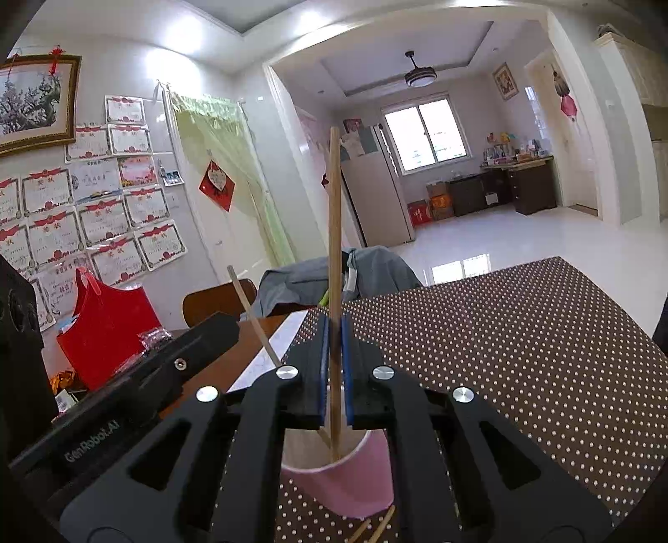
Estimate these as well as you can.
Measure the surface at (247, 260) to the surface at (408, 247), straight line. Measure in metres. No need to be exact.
about 2.3 metres
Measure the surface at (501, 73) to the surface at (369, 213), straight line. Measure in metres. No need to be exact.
about 3.4 metres
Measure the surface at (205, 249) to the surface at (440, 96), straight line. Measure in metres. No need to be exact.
about 4.7 metres
